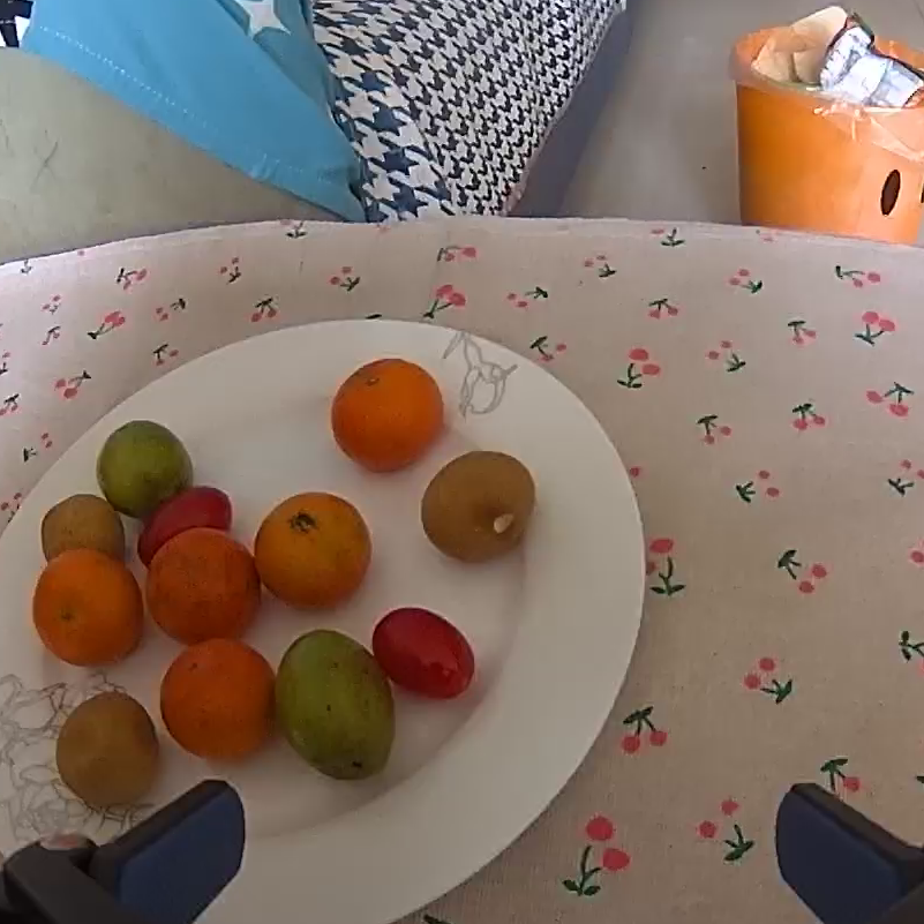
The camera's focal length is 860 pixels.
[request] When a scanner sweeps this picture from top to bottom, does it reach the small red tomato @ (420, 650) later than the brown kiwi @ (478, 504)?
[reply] yes
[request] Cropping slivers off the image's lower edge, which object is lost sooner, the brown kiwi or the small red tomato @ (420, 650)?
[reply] the small red tomato
